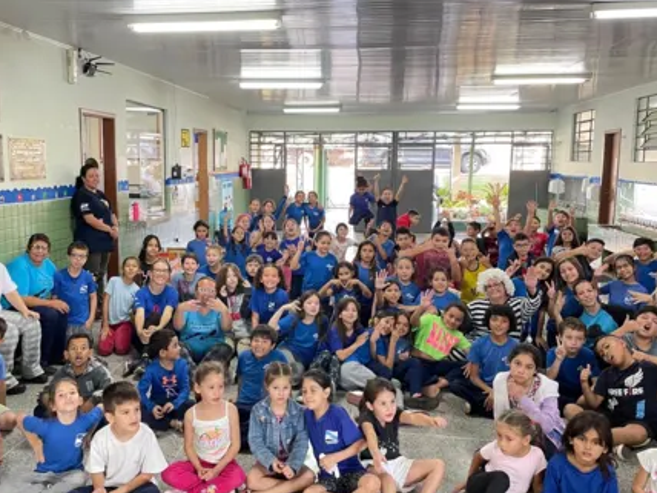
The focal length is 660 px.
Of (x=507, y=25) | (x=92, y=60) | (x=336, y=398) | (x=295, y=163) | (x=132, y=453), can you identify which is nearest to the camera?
(x=132, y=453)

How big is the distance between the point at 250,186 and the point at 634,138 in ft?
25.9

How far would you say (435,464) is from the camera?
3.25 metres

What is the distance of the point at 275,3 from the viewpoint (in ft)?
15.5

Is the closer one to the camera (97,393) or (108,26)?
(97,393)

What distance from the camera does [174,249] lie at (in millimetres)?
8680

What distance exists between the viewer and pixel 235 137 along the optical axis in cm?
1396

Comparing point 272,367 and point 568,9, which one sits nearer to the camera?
point 272,367

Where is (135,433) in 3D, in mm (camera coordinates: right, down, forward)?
(-898, 871, 3039)

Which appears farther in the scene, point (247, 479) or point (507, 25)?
point (507, 25)

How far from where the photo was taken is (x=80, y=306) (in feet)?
17.4

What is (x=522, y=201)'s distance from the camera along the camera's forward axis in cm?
1438

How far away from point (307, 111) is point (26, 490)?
12.0m

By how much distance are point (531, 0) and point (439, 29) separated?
1.15m

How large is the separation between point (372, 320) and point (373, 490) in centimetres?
233

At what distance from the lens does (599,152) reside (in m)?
11.4

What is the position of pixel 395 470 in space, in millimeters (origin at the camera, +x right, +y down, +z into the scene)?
(320, 1087, 3227)

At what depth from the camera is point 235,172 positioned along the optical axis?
45.3 ft

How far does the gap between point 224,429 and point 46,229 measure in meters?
3.72

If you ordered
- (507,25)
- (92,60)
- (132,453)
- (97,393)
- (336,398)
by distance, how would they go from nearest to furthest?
1. (132,453)
2. (97,393)
3. (336,398)
4. (507,25)
5. (92,60)

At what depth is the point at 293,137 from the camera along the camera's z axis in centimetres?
1559

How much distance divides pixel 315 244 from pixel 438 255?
1.17 m

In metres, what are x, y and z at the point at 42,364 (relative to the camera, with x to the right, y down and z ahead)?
(-2.26, 0.93, 5.10)
